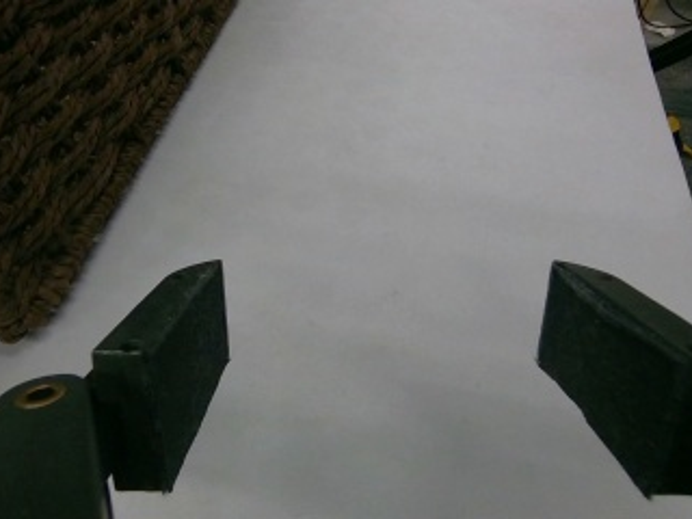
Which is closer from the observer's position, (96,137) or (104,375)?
(104,375)

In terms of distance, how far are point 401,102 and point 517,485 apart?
5.96 inches

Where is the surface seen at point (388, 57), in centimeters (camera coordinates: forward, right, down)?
(22.0, 2.0, -9.5)

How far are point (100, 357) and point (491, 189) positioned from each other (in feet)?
0.481

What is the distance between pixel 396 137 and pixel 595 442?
0.126 metres

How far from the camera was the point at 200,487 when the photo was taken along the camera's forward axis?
0.389ft

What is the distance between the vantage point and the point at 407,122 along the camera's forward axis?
195mm

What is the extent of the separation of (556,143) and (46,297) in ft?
0.622

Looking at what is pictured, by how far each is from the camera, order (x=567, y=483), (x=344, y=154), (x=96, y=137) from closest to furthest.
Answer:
(x=567, y=483) < (x=96, y=137) < (x=344, y=154)

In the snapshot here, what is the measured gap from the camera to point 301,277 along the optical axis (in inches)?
6.03

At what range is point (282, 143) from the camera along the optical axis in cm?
18.7

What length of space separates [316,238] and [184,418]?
9.4 centimetres

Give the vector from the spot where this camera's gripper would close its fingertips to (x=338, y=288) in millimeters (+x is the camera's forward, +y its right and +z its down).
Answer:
(39, -11, 3)

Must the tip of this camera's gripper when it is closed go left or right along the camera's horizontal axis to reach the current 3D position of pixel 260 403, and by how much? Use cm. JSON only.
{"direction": "left", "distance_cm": 3.2}

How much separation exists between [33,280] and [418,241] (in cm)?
11.9

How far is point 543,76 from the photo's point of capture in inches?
8.36

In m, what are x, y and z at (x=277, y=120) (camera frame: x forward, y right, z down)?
(0.196, -0.028, -0.058)

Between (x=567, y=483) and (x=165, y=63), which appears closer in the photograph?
(x=567, y=483)

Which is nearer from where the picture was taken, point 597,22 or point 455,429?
point 455,429

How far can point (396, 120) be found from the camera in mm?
196

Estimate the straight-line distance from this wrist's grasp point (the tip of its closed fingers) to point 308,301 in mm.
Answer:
42

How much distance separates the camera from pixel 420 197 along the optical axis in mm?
172

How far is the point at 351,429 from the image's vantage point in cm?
12.7

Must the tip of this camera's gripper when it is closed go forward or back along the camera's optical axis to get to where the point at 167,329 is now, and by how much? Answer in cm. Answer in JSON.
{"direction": "back", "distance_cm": 4.2}

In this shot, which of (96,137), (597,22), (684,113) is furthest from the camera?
(684,113)

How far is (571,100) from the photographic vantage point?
20.3 centimetres

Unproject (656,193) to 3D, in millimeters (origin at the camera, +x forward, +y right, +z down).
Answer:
(174, 115, -25)
